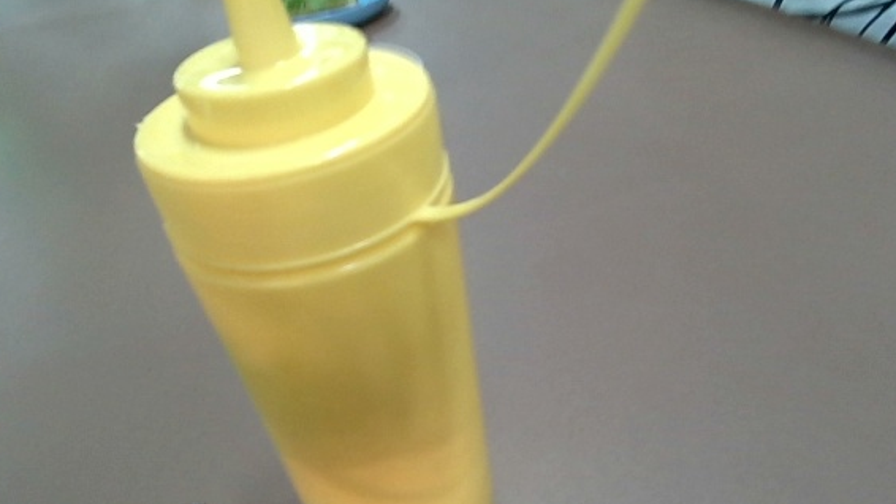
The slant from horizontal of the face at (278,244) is 83 deg.
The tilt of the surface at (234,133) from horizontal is 55 deg.
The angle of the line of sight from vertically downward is 54 deg.
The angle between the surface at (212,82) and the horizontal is 2 deg.
